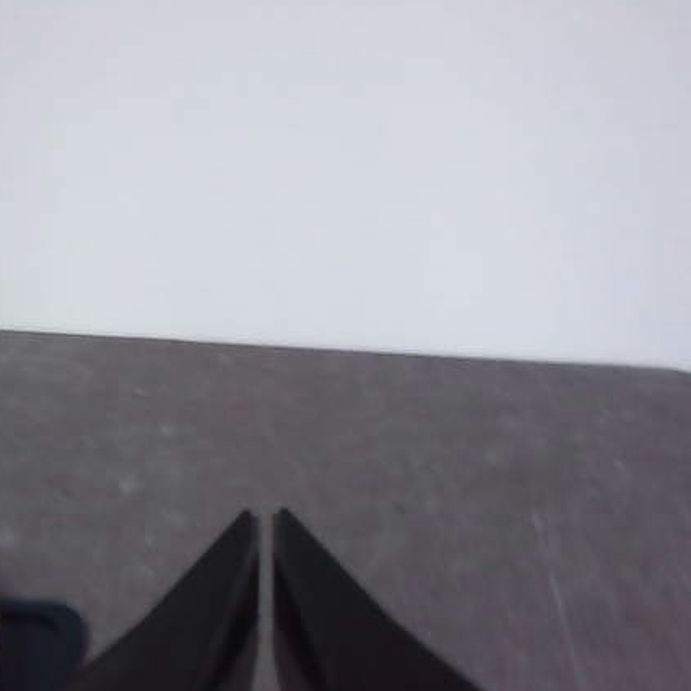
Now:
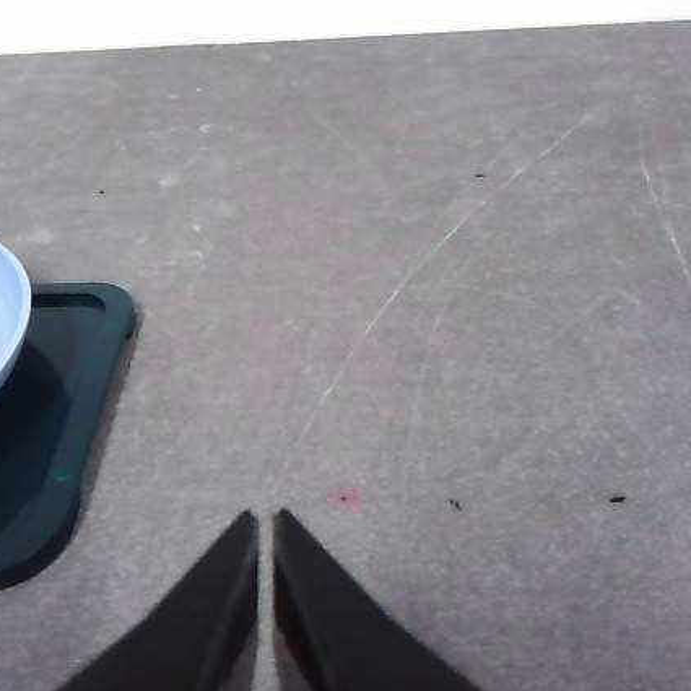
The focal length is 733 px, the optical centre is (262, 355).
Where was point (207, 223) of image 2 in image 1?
[158, 537]
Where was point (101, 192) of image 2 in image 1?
[66, 493]
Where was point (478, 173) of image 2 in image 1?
[398, 505]
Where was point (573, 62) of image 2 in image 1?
[482, 396]
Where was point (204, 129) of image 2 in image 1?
[165, 431]
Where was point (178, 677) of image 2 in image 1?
on the gripper
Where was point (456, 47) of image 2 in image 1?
[386, 369]
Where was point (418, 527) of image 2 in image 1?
out of view
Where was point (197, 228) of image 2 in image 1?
[149, 542]
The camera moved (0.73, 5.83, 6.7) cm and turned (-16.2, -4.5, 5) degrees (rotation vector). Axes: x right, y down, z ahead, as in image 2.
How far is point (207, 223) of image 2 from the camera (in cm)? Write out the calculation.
In image 1: (158, 537)
Lens distortion: small
Corrected for the turn = (158, 537) rotated by (16.2, 4.5, -5) degrees = (225, 331)
Disparity in y = 331 - 223 = 108 px
Pixels from centre = 331 - 355 = -24 px
Depth = (focal length * move down - pixels from centre * move ahead) / disparity = (733 * 5.83 - (-24) * 6.7) / 108 = (4273.39 - (-160.8)) / 108 = 4434.19 / 108 = 41.1 cm
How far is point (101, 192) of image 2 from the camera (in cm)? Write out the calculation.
In image 1: (66, 493)
Lens distortion: small
Corrected for the turn = (66, 493) rotated by (16.2, 4.5, -5) degrees = (133, 297)
Disparity in y = 297 - 192 = 105 px
Pixels from centre = 297 - 355 = -58 px
Depth = (focal length * move down - pixels from centre * move ahead) / disparity = (733 * 5.83 - (-58) * 6.7) / 105 = (4273.39 - (-388.6)) / 105 = 4661.99 / 105 = 44.4 cm
